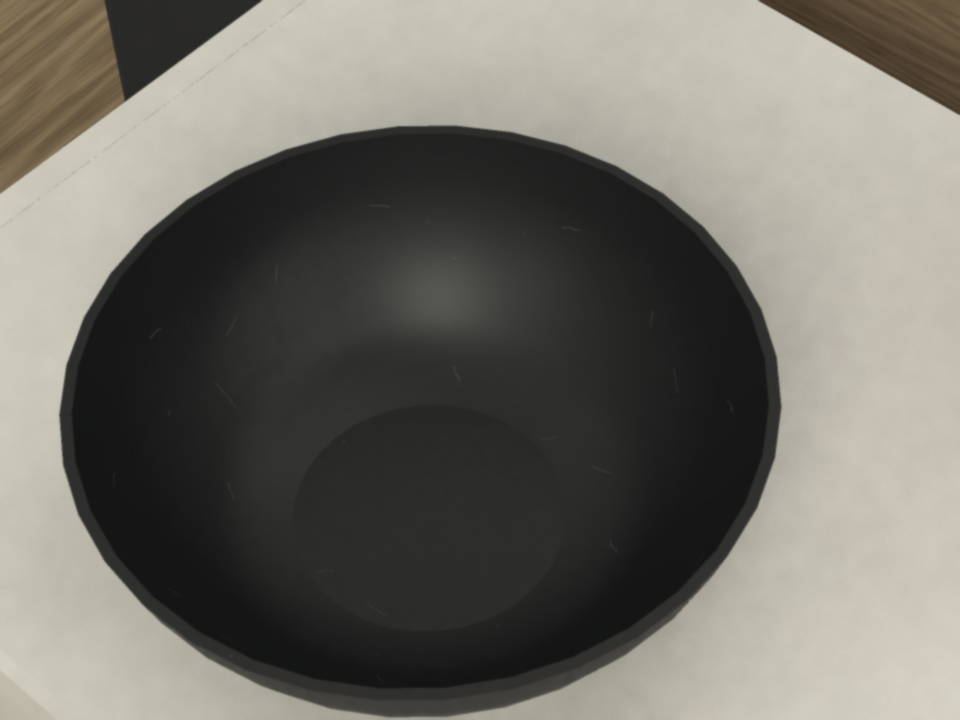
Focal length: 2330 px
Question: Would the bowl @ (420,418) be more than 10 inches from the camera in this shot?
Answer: Yes.

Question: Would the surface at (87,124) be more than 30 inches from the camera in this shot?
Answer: Yes.

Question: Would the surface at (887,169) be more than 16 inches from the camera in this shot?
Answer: Yes.

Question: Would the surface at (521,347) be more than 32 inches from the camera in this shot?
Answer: No.

